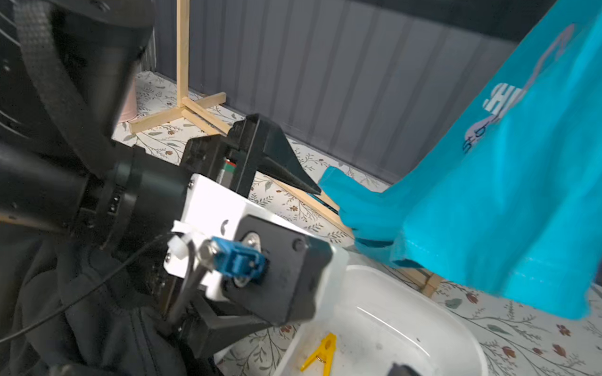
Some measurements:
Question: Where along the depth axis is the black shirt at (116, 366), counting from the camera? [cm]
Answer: The black shirt at (116, 366) sits about 17.7 centimetres away.

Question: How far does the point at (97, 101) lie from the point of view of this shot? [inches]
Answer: Approximately 4.5 inches.

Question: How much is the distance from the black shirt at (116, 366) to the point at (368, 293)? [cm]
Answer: approx 30.0 centimetres

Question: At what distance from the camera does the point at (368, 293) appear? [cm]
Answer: Somewhere near 40.6 centimetres.

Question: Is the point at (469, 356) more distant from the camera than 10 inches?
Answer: Yes

